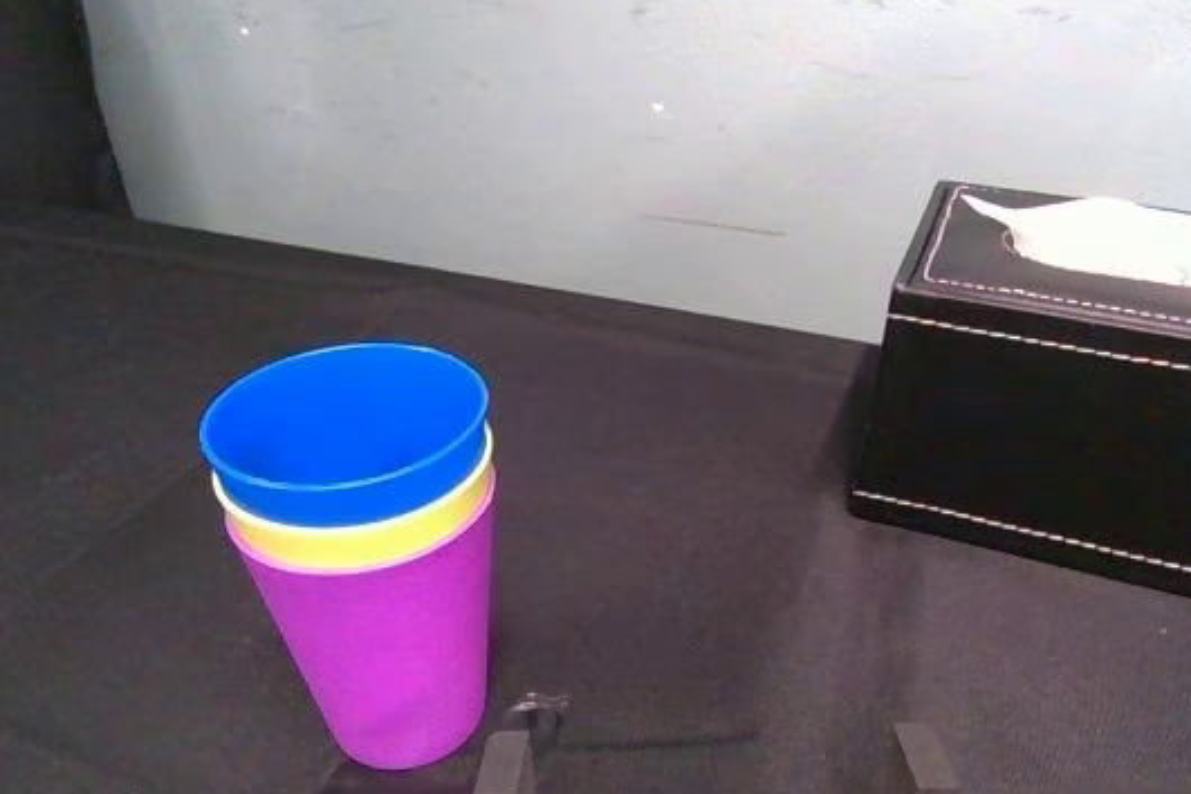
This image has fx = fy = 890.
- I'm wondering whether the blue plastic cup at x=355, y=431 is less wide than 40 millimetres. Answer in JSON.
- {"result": false}
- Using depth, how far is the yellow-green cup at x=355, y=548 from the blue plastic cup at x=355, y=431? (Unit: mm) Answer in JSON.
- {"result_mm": 52}
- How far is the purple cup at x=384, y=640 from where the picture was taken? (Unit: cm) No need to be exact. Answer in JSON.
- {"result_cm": 21}
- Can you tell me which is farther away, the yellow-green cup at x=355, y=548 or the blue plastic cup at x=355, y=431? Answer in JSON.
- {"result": "blue plastic cup"}
